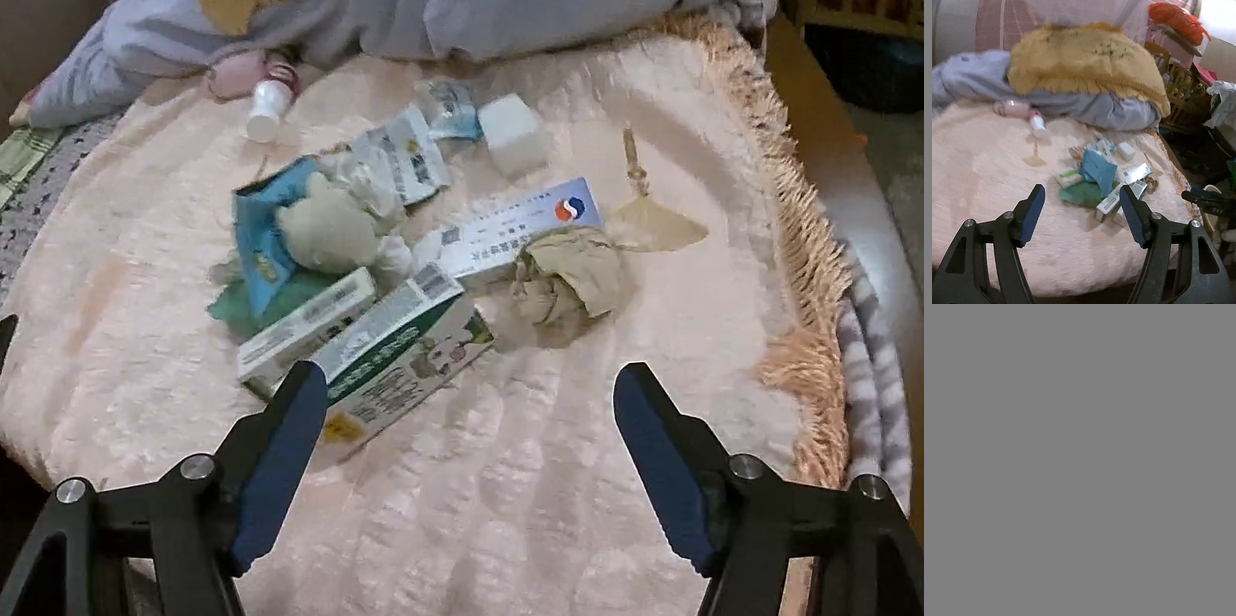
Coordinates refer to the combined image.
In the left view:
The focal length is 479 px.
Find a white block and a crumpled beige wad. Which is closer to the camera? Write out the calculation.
White block: pixel (512, 130), depth: about 32.2 cm
Crumpled beige wad: pixel (567, 285), depth: about 23.8 cm
Compare the depths: 23.8 < 32.2
Answer: crumpled beige wad
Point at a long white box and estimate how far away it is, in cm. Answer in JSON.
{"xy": [307, 321], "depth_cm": 26.1}
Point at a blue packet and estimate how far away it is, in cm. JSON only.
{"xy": [262, 230], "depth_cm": 27.4}
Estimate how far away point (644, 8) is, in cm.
33.2
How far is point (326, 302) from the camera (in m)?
0.27
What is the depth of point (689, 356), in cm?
21.5
